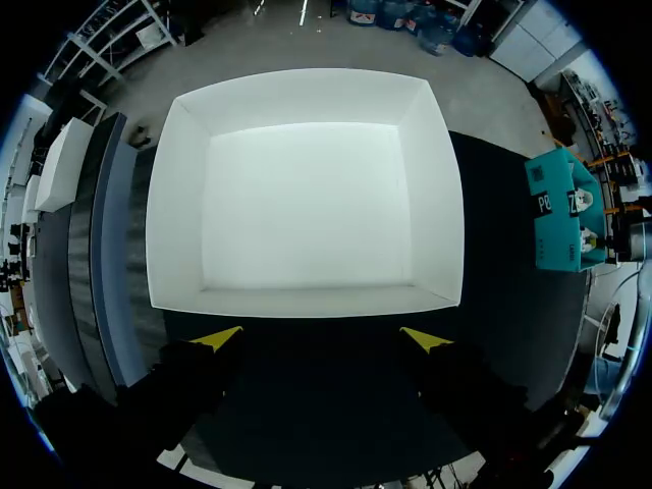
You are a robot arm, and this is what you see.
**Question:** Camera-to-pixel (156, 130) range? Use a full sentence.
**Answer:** Judging by eye, pixel (156, 130) is 31.5 cm from the camera.

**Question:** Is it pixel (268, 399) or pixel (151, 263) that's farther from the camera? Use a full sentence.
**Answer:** Measured from the camera, the farther of pixel (268, 399) and pixel (151, 263) is pixel (268, 399).

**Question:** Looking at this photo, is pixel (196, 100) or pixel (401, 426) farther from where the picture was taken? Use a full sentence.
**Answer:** Of pixel (196, 100) and pixel (401, 426), the more distant from the viewpoint is pixel (401, 426).

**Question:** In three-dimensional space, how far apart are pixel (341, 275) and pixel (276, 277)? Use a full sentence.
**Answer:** The estimated distance from pixel (276, 277) to pixel (341, 275) is 10.6 cm.

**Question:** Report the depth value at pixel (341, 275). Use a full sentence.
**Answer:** Pixel (341, 275) has a depth from the camera of 34.6 cm.

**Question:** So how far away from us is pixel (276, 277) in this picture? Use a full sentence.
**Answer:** The distance from the camera to pixel (276, 277) is 34.5 cm.

